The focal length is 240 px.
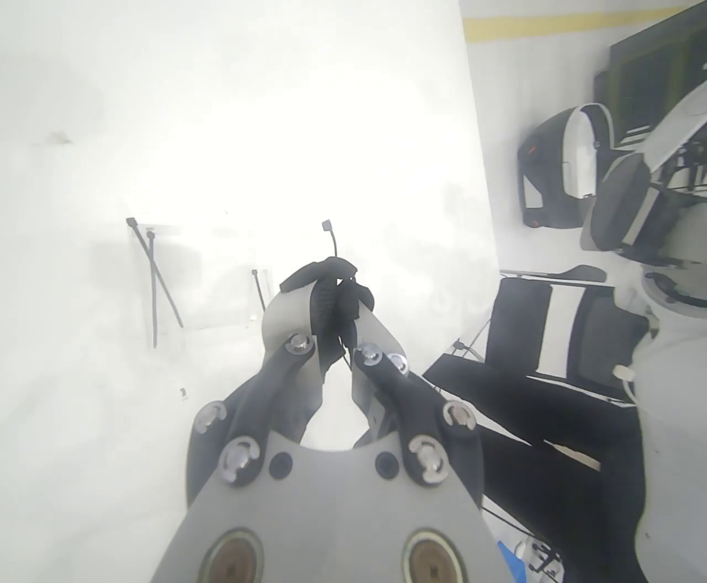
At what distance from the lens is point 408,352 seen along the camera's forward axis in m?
0.378

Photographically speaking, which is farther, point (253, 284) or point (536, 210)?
point (536, 210)

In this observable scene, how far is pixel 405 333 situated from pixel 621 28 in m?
3.672

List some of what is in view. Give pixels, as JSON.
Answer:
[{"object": "black zip tie", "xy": [334, 242]}]

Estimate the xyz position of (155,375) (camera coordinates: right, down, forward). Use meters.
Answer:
(-0.158, 0.073, 0.210)

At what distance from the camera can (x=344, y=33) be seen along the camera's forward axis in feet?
0.845

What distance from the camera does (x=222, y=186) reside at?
22.0 centimetres

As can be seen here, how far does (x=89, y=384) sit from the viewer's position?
7.42 inches

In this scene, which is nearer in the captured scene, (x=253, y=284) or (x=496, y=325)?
(x=253, y=284)

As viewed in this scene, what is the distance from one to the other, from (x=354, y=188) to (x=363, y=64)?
0.132 m

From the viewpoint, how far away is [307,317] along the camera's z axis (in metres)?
0.108

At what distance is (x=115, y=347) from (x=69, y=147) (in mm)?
146

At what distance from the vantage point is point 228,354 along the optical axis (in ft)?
0.785

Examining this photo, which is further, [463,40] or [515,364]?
[515,364]

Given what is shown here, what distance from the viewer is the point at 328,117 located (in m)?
0.261

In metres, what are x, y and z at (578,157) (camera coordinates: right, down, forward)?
(1.352, -0.749, 1.394)

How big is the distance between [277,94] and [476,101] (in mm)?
1620

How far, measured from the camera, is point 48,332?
0.570 ft
